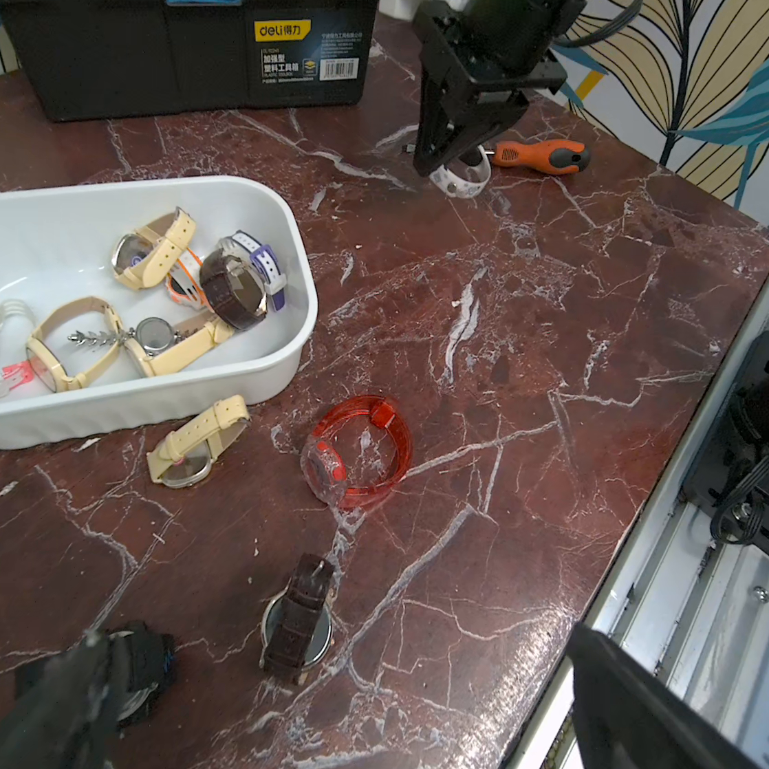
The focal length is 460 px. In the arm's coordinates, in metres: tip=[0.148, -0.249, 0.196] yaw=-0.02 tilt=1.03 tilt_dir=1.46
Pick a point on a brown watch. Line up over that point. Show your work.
Brown watch: at (299, 616)
Where the gripper would land: (298, 679)
Gap right in the image ≈ -0.003 m
Gap up in the image ≈ 0.022 m
Image right, in the arm's axes = (cos(yaw), sin(yaw)) = (cos(-0.02), sin(-0.02)) = (1.000, -0.020)
Image up, in the arm's axes = (-sin(yaw), cos(yaw)) = (0.020, 1.000)
Move = gap right × image right + gap up × image up = -0.003 × (1.000, -0.020) + 0.022 × (0.020, 1.000) = (-0.003, 0.022) m
Target = tip + move = (0.148, -0.249) + (-0.003, 0.022) = (0.145, -0.227) m
Length of the move = √((-0.003)² + 0.022²) = 0.022 m
Already lined up (within 0.02 m)? 0.022 ≥ 0.02, so no
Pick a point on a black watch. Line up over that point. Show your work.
Black watch: at (144, 664)
Where the gripper would land: (298, 679)
Gap right in the image ≈ -0.072 m
Gap up in the image ≈ 0.005 m
Image right, in the arm's axes = (cos(yaw), sin(yaw)) = (cos(-0.02), sin(-0.02)) = (1.000, -0.020)
Image up, in the arm's axes = (-sin(yaw), cos(yaw)) = (0.020, 1.000)
Move = gap right × image right + gap up × image up = -0.072 × (1.000, -0.020) + 0.005 × (0.020, 1.000) = (-0.072, 0.006) m
Target = tip + move = (0.148, -0.249) + (-0.072, 0.006) = (0.076, -0.243) m
Length of the move = √((-0.072)² + 0.006²) = 0.072 m
Already lined up (within 0.02 m)? 0.072 ≥ 0.02, so no
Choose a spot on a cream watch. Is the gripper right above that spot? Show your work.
Cream watch: at (196, 444)
Where the gripper would land: (298, 679)
Gap right in the image ≈ -0.067 m
Gap up in the image ≈ 0.114 m
Image right, in the arm's axes = (cos(yaw), sin(yaw)) = (cos(-0.02), sin(-0.02)) = (1.000, -0.020)
Image up, in the arm's axes = (-sin(yaw), cos(yaw)) = (0.020, 1.000)
Move = gap right × image right + gap up × image up = -0.067 × (1.000, -0.020) + 0.114 × (0.020, 1.000) = (-0.065, 0.115) m
Target = tip + move = (0.148, -0.249) + (-0.065, 0.115) = (0.083, -0.134) m
Length of the move = √((-0.065)² + 0.115²) = 0.132 m
Lined up (within 0.02 m)? 0.132 ≥ 0.02, so no
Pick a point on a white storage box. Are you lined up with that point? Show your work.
White storage box: at (86, 417)
Where the gripper would land: (298, 679)
Gap right in the image ≈ -0.135 m
Gap up in the image ≈ 0.127 m
Image right, in the arm's axes = (cos(yaw), sin(yaw)) = (cos(-0.02), sin(-0.02)) = (1.000, -0.020)
Image up, in the arm's axes = (-sin(yaw), cos(yaw)) = (0.020, 1.000)
Move = gap right × image right + gap up × image up = -0.135 × (1.000, -0.020) + 0.127 × (0.020, 1.000) = (-0.132, 0.130) m
Target = tip + move = (0.148, -0.249) + (-0.132, 0.130) = (0.016, -0.119) m
Length of the move = √((-0.132)² + 0.130²) = 0.185 m
Lined up (within 0.02 m)? 0.185 ≥ 0.02, so no
